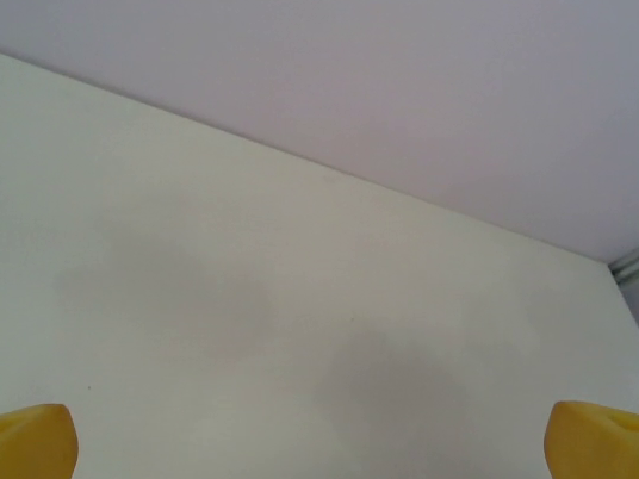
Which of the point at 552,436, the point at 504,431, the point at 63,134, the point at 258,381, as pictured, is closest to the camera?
the point at 552,436

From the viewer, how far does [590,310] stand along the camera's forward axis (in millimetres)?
718

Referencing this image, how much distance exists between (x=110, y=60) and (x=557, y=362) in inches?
24.93

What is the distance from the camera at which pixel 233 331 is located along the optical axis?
40.5cm

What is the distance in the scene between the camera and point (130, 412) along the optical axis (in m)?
0.328

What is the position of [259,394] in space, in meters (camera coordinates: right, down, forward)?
(-0.050, 0.129, 0.383)

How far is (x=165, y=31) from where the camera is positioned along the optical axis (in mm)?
450

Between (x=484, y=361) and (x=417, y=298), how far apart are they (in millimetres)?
105

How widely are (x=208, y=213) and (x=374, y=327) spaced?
207 millimetres

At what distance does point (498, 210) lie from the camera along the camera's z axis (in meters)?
0.698

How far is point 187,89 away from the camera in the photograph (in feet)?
1.661

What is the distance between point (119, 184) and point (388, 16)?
12.02 inches

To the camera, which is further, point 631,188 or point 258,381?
point 631,188

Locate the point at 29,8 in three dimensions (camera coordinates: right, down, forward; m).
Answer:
(-0.262, -0.208, 0.417)

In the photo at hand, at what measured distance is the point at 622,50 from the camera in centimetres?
50.3

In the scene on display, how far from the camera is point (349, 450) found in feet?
1.289

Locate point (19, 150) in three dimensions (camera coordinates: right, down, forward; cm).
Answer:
(-26.4, -7.8, 40.4)

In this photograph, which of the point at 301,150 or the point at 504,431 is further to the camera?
the point at 301,150

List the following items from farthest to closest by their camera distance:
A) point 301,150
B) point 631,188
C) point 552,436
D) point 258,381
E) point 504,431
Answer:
point 631,188 > point 301,150 > point 504,431 > point 258,381 > point 552,436

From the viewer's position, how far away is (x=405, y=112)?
21.71 inches

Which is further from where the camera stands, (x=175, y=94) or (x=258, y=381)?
(x=175, y=94)

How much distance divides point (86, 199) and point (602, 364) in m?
0.681

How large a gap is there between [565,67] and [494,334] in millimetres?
314
